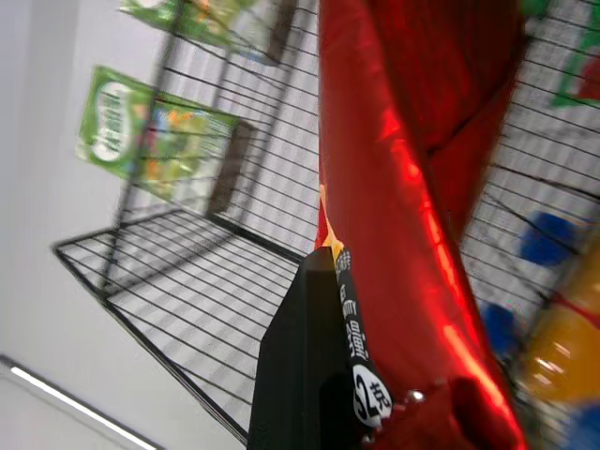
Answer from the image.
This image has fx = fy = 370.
How far away from the viewer does pixel (513, 422) sit (cm)? Use a full sentence.
=> The depth of pixel (513, 422) is 5.2cm.
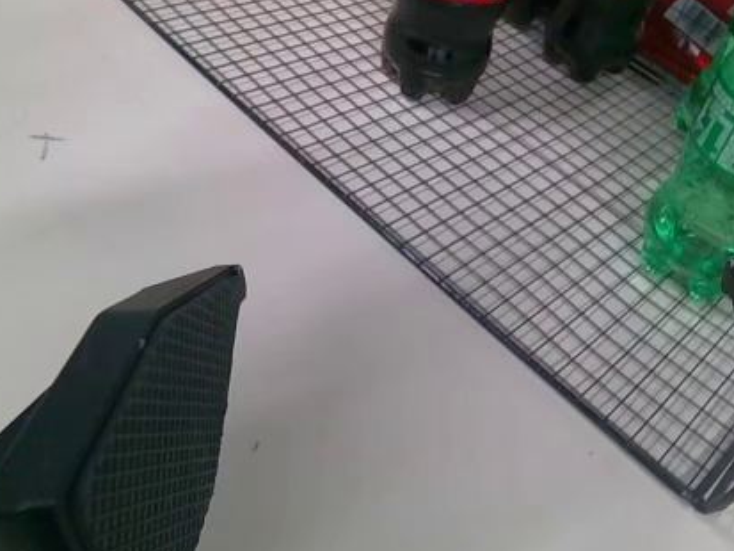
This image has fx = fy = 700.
How far away from the viewer does pixel (567, 484) sit (cm)? Use a full sentence.
=> The depth of pixel (567, 484) is 24.8cm.
